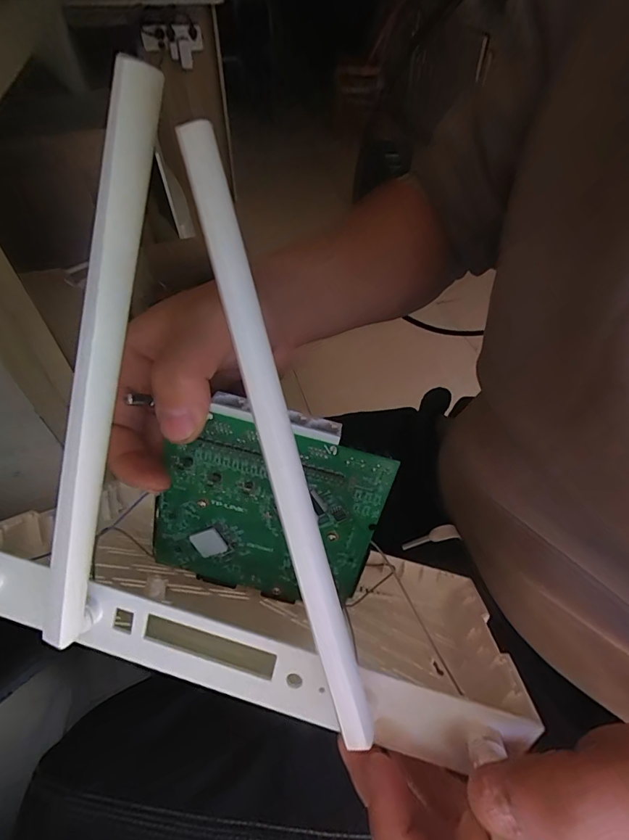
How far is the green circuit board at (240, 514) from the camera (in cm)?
20.6
